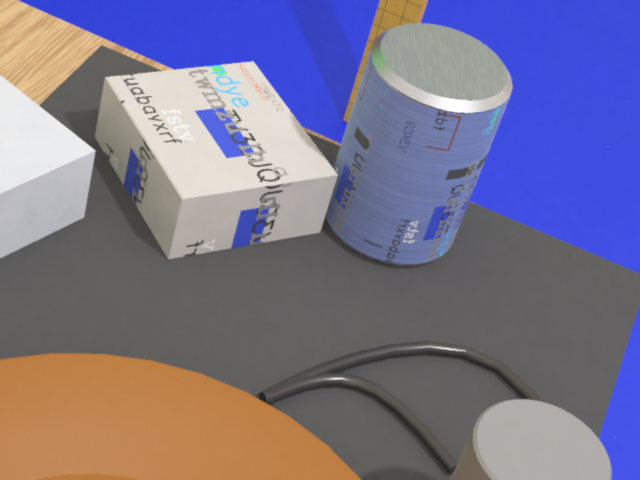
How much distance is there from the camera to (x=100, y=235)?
738mm

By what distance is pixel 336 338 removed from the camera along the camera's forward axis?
72.2 centimetres

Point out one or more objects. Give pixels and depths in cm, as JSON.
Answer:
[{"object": "can", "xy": [416, 142], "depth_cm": 71.8}]

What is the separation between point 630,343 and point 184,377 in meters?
1.41

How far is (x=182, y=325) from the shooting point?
2.307 ft

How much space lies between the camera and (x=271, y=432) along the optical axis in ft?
2.10

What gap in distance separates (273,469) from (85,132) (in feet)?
0.83

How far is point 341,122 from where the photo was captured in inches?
86.74

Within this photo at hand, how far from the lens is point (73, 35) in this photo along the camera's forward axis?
0.86 meters

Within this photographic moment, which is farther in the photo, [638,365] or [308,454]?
[638,365]

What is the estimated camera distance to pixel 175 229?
0.72 metres

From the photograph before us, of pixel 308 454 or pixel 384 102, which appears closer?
pixel 308 454

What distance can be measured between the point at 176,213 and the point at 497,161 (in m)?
1.55

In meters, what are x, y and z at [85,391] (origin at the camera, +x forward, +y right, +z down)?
(0.636, -0.102, 0.066)

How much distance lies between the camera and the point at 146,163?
0.74m

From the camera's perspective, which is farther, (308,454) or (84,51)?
(84,51)

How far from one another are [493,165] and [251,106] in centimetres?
146.4

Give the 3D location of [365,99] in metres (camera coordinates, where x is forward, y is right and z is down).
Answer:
(0.730, 0.023, -0.070)
